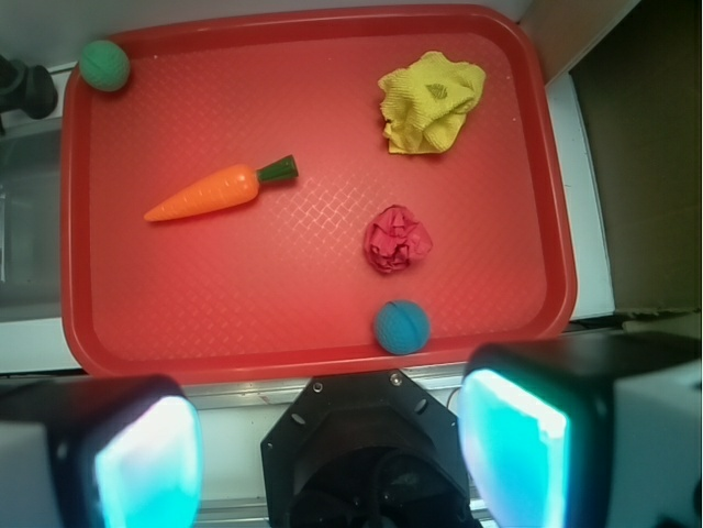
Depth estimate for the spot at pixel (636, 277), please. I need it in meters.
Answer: Maybe 0.276 meters.
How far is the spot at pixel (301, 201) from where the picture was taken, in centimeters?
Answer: It's roughly 29.3 centimeters from the lens.
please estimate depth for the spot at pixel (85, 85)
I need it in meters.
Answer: Approximately 0.290 meters.
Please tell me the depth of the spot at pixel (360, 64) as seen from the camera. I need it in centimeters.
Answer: The camera is 30.3 centimeters from the spot at pixel (360, 64).
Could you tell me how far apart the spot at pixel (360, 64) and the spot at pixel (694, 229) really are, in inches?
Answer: I'd say 11.0 inches.
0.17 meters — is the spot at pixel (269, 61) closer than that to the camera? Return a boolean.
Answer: false
